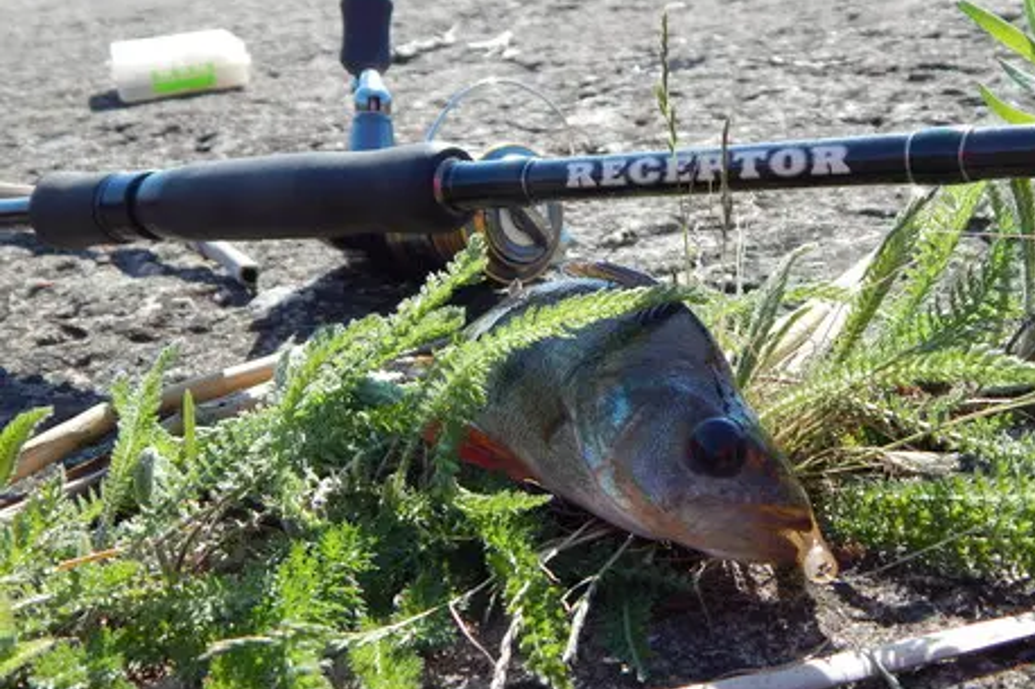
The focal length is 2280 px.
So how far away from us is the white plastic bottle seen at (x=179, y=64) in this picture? 1.303 m
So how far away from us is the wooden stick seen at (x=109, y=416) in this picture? 0.721 m
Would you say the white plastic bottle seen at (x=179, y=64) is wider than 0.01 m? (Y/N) Y
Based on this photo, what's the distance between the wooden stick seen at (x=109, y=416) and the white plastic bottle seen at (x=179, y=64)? 0.612 m
